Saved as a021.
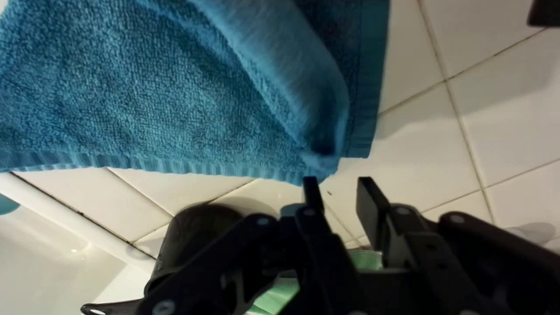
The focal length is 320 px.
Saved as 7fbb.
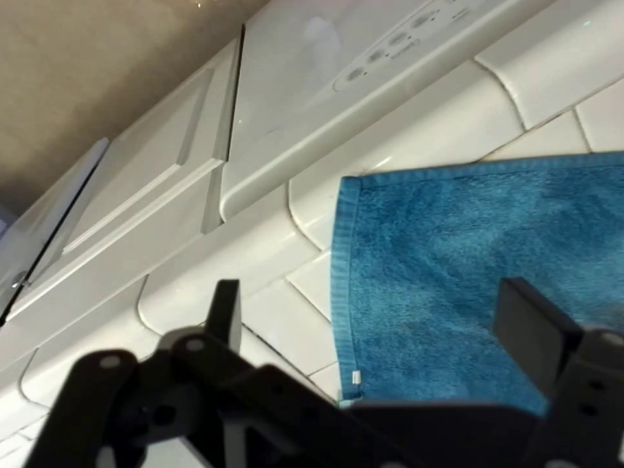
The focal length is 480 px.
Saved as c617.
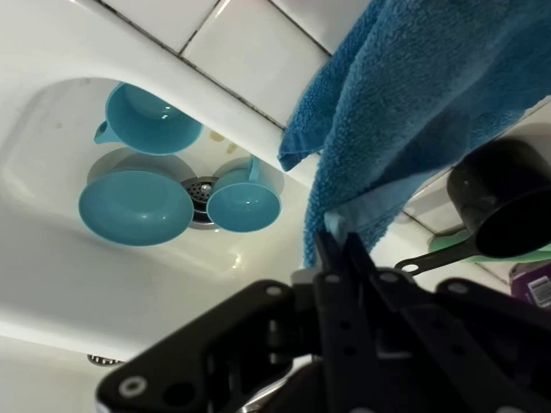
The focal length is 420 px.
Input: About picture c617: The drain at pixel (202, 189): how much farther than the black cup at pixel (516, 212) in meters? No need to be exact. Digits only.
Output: 0.24
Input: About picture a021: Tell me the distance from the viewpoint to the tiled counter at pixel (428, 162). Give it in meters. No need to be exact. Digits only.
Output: 0.24
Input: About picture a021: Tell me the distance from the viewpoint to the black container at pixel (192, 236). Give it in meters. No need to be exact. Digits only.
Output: 0.23
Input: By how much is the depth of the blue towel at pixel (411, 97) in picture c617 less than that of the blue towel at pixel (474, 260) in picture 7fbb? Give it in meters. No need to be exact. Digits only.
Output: 0.18
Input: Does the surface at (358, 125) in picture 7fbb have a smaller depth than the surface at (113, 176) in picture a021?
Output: No.
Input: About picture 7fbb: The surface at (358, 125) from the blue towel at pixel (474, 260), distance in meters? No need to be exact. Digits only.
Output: 0.13
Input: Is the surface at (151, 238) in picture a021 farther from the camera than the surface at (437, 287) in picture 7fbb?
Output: No.
